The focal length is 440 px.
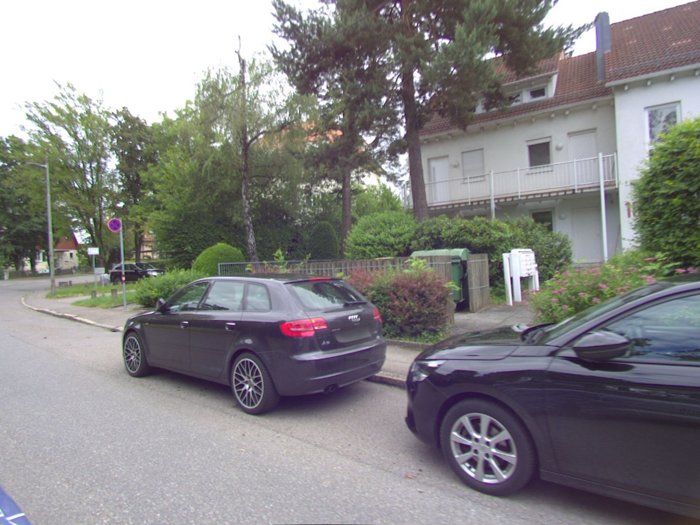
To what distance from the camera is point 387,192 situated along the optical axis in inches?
1645

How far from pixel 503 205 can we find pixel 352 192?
1381 cm

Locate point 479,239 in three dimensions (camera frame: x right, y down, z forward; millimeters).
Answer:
(3713, -659, 12778)

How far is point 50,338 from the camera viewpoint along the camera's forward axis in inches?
350

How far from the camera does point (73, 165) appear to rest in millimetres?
34383

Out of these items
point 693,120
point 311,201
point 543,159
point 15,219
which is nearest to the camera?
point 693,120

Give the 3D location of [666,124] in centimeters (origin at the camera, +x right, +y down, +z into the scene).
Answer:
(446, -191, 643)

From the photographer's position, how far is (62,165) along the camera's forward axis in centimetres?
3423

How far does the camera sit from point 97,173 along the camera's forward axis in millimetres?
35624

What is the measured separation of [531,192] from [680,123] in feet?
34.4

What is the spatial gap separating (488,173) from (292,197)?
9834 mm

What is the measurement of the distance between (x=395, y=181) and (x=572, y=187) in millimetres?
15425

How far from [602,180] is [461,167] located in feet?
17.4

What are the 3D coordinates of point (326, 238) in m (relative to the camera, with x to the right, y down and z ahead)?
(-1.30, -1.29, 23.67)

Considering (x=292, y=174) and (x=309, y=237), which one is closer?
(x=292, y=174)

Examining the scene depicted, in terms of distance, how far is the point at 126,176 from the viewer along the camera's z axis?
1485 inches

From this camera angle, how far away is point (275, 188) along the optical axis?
2447 centimetres

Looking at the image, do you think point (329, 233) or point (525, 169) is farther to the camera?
point (329, 233)

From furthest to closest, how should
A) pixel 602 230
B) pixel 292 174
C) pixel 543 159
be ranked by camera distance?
1. pixel 292 174
2. pixel 543 159
3. pixel 602 230

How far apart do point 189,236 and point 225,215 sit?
9.12ft

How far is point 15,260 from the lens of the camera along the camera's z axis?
169ft

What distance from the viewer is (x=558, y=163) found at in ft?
57.4

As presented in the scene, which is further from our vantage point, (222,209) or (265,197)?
(265,197)
